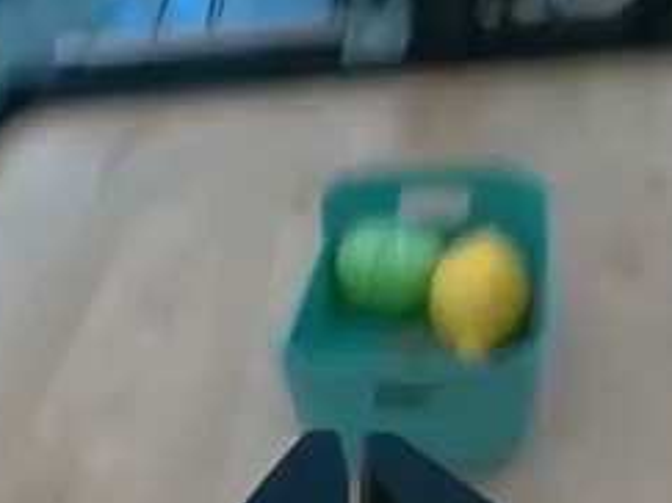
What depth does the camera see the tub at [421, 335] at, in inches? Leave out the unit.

16.2

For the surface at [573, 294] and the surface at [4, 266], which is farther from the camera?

surface at [4, 266]

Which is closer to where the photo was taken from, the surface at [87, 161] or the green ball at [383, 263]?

green ball at [383, 263]

